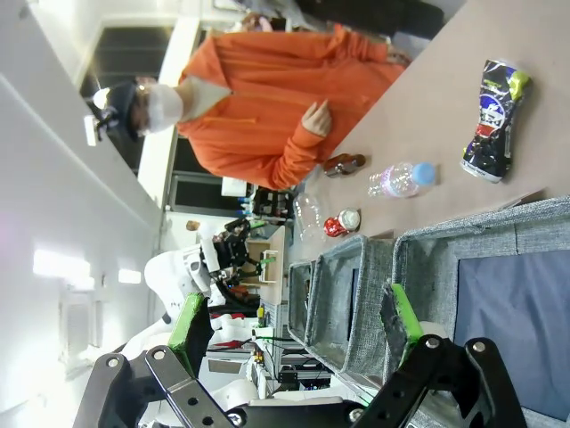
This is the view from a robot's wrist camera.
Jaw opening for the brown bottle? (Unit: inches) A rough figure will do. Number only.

2

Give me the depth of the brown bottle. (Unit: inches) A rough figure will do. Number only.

29

